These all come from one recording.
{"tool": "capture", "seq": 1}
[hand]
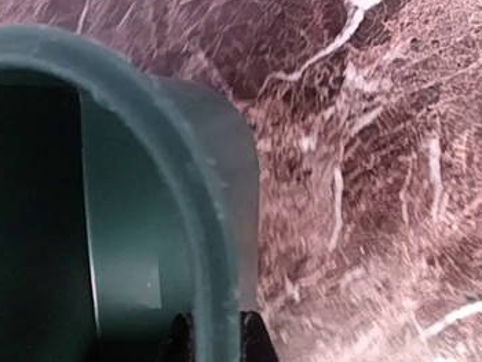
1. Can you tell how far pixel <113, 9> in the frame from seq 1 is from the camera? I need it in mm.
259 mm
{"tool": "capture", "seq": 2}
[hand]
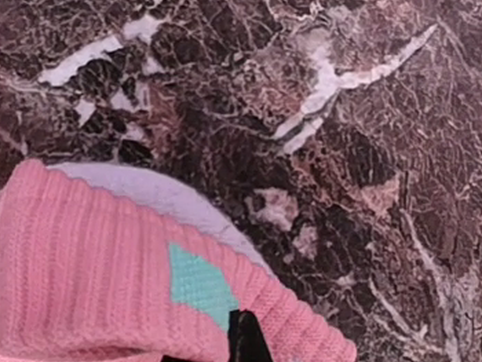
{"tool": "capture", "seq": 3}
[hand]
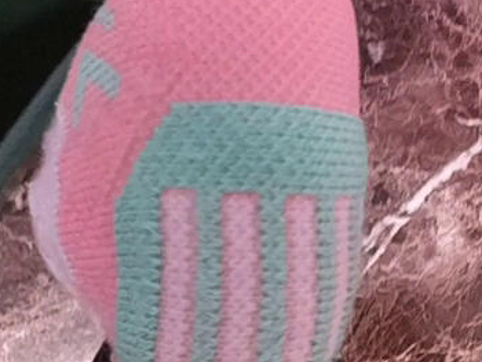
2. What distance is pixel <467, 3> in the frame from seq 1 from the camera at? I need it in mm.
223 mm
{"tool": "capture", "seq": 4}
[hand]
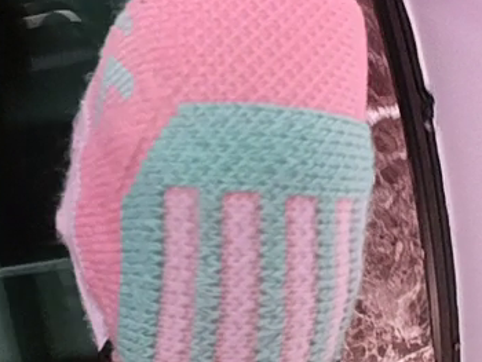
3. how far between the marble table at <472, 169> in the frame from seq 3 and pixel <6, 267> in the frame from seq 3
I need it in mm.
194 mm
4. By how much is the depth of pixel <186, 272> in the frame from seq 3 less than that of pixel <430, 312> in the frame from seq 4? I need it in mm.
268 mm
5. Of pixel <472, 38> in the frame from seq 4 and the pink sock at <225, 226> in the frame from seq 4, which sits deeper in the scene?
pixel <472, 38> in the frame from seq 4
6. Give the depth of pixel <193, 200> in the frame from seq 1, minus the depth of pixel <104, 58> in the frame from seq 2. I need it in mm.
-70 mm
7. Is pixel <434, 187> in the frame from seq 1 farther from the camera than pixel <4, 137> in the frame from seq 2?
yes
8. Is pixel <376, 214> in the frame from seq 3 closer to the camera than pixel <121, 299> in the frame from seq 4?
no
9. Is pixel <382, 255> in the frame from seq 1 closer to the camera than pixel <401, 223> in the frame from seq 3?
no
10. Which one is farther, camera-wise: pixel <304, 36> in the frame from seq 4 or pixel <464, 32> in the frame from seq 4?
pixel <464, 32> in the frame from seq 4
